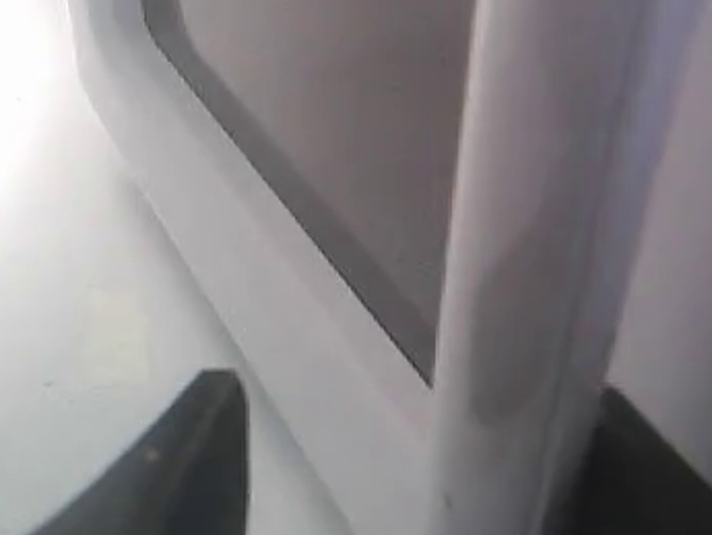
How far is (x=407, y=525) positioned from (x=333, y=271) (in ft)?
0.205

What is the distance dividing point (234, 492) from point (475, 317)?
0.112 feet

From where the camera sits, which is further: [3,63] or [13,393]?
[3,63]

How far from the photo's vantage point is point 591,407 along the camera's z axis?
10.1 centimetres

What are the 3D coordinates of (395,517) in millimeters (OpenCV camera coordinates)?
(9, 57, 240)

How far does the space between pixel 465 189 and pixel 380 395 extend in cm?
14.5

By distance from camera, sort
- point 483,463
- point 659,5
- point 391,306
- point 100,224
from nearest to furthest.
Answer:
point 659,5
point 483,463
point 391,306
point 100,224

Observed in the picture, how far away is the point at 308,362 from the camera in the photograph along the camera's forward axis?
0.857 ft

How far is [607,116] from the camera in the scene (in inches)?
3.13

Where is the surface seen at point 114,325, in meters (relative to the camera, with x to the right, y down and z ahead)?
(-0.079, 0.019, 0.340)

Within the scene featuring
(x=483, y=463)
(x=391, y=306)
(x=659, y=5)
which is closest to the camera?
(x=659, y=5)

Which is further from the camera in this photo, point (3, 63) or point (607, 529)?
point (3, 63)

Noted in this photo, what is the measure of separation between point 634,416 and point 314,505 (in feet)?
0.665

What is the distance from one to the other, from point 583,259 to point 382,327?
0.154 metres

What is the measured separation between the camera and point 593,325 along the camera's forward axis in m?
0.093

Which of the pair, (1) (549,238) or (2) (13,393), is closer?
(1) (549,238)

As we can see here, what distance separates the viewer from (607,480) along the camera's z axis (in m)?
0.097

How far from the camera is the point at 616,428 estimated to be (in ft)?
0.339

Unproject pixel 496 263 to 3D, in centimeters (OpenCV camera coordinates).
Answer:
(1.3, 0.0, 9.2)

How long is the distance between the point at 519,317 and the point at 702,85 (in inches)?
1.07

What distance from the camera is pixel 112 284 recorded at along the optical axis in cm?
35.4

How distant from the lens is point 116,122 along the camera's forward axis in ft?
1.210

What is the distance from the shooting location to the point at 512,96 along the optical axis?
0.083 metres
